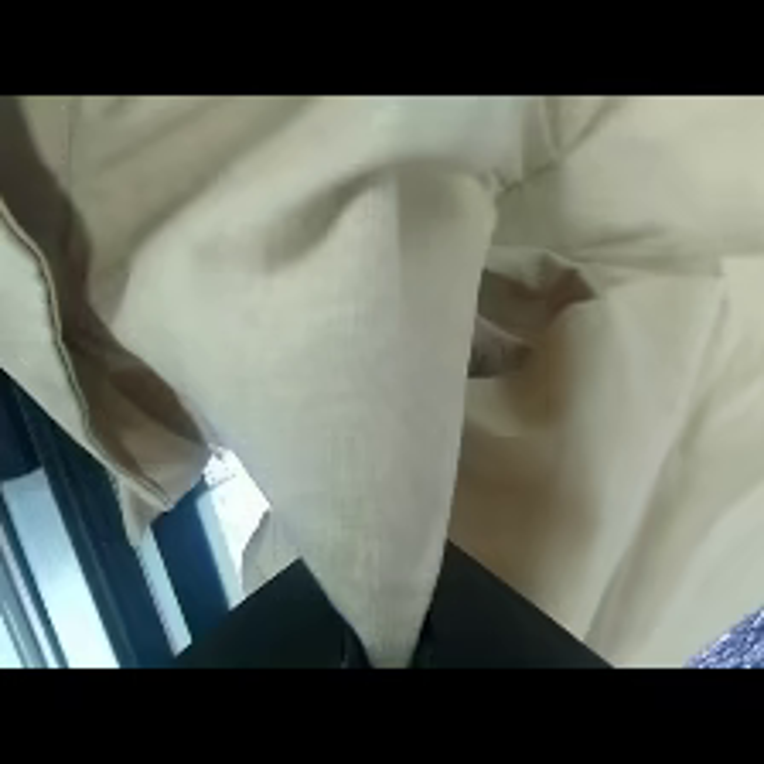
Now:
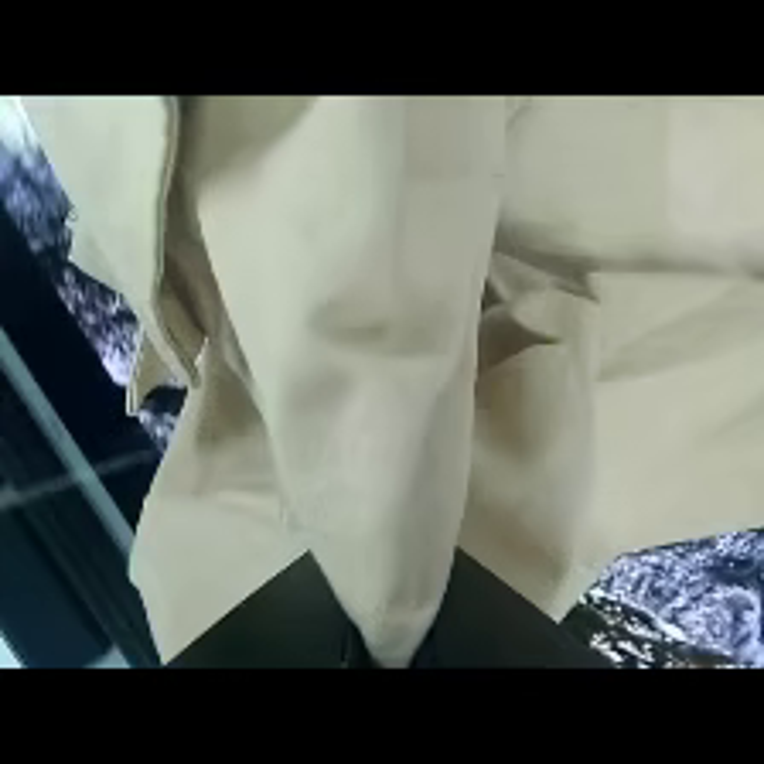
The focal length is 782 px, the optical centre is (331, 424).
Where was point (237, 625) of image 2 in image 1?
on the gripper
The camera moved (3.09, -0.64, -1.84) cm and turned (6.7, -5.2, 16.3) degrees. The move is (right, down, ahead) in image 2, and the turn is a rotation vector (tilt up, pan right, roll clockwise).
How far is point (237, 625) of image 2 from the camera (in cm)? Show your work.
Match in image 1: it moves with the camera, so can't triangulate
Depth by eye: about 11.5 cm
